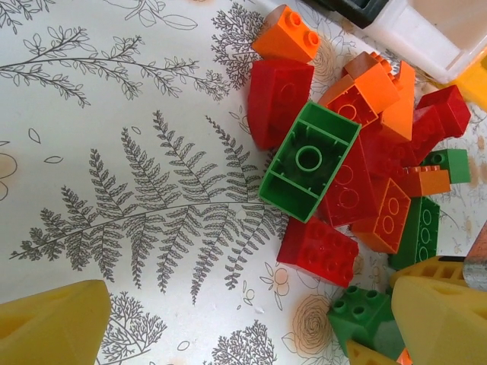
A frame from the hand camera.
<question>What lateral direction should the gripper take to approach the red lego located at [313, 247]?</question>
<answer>right</answer>
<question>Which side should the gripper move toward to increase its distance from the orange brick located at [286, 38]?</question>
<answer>left</answer>
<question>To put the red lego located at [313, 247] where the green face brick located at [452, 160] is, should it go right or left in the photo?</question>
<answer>right</answer>
